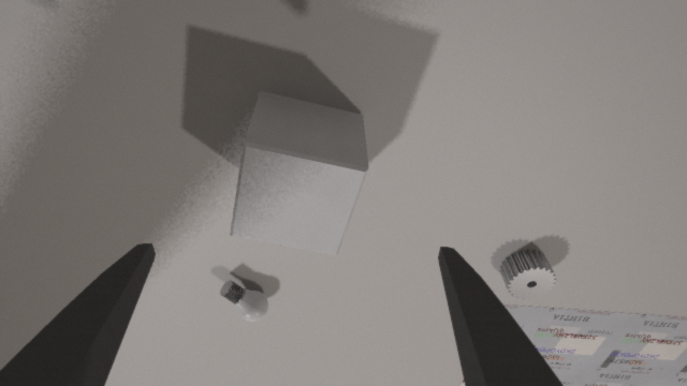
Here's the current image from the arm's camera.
how far do the fingers have to go forward to get to the spot at column 218, row 36
(a) 96 mm
(b) 45 mm
=> a
which closer to fingertip, the bulb or the gear
(a) the bulb
(b) the gear
=> a
Along the gripper's forward direction, how far do the fingertips have left to the spot at column 97, row 258?
(a) 341 mm
(b) 181 mm
(c) 96 mm
(d) 51 mm
=> c
What depth would a depth sensor at the camera report for the spot at column 568, row 83?
(a) 222 mm
(b) 113 mm
(c) 435 mm
(d) 852 mm
=> a
